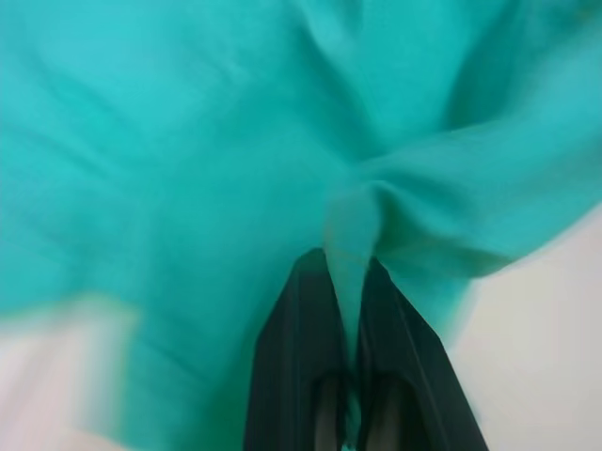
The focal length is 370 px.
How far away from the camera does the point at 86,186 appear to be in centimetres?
14.2

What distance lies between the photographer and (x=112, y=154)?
14.3 centimetres

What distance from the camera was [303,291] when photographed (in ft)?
0.22

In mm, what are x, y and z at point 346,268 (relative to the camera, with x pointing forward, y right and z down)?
(70, 9, 8)

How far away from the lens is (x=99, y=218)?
14.0 centimetres

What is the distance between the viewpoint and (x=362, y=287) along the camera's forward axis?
0.07 m

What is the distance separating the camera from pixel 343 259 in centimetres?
7.1

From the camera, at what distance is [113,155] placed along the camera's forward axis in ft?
0.47

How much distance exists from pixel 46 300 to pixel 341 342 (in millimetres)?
126

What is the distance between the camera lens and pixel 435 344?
6.4 centimetres

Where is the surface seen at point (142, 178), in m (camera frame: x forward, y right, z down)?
(0.141, -0.061, -0.018)

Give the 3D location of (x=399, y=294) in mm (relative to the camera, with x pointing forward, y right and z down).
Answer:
(69, 18, 13)

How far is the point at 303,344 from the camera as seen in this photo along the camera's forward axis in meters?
0.06
